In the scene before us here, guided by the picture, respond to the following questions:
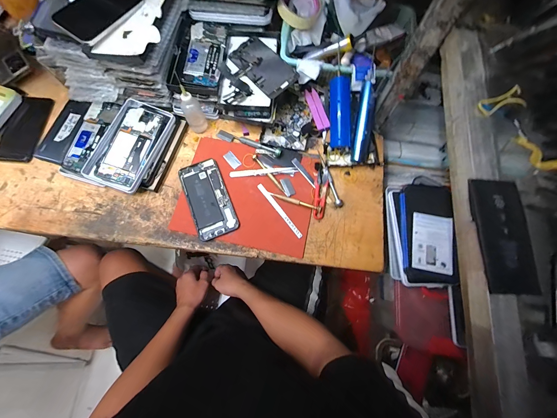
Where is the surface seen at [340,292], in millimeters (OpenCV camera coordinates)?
(234, 313, 947)

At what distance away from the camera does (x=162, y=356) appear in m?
0.478

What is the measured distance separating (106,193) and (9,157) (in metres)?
0.217

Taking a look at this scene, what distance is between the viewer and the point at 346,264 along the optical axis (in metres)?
0.453

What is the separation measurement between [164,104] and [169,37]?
4.82 inches

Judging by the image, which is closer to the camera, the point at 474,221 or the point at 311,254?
the point at 474,221

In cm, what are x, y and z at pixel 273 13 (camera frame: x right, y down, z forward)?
(-1.0, -40.9, 52.9)

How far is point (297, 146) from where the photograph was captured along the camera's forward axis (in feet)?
1.709

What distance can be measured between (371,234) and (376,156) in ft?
0.534

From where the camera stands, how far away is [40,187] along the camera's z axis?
19.39 inches

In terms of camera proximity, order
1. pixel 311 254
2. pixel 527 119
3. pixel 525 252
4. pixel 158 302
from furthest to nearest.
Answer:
pixel 158 302
pixel 311 254
pixel 527 119
pixel 525 252

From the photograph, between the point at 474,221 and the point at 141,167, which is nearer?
the point at 474,221

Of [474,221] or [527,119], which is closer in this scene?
[474,221]

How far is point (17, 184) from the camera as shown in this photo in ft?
1.616

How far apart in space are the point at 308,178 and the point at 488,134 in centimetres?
27.9

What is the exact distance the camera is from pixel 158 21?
43.6 centimetres

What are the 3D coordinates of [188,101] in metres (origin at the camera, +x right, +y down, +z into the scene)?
(-0.165, -0.198, 0.465)

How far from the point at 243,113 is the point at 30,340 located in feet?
3.790

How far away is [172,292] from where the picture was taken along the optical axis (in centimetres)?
64.0

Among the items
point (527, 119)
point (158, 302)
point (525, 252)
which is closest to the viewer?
point (525, 252)

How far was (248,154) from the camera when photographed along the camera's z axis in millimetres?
511

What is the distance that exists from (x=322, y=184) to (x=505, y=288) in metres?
0.311

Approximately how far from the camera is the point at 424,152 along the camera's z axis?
61.5 cm
